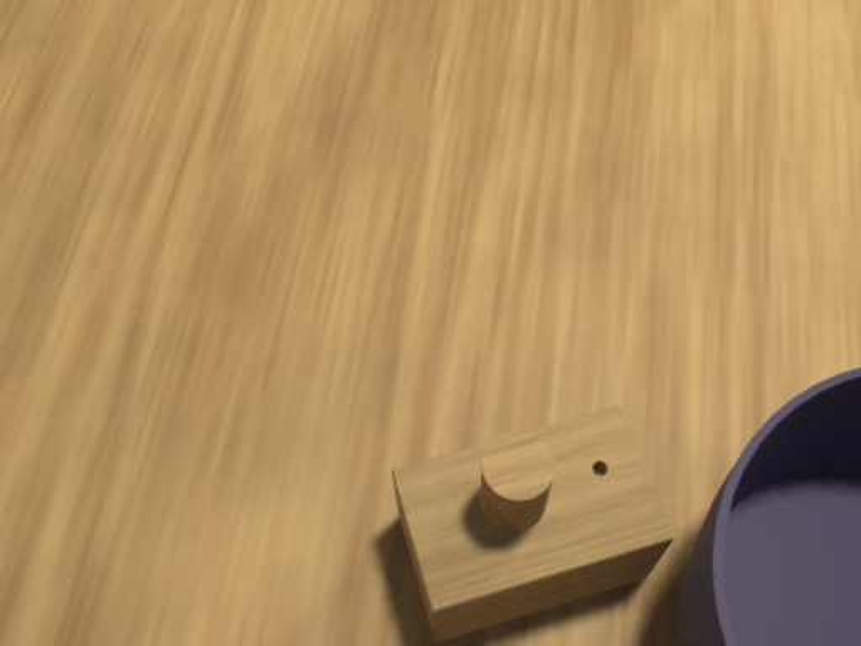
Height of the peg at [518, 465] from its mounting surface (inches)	1.1
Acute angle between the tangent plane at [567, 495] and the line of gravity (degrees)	90
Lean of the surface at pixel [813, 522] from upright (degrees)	90
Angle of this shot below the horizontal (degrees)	62
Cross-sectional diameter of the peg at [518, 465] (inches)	0.7
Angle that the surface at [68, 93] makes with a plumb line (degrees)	90
